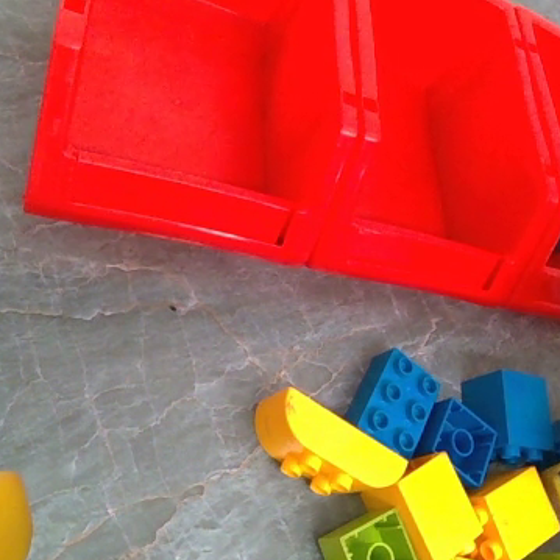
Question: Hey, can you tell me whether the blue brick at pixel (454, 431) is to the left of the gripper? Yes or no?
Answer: no

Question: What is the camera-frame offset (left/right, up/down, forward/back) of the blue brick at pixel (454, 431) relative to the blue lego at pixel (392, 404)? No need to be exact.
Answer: right: 3 centimeters, down: 2 centimeters and forward: 1 centimeter

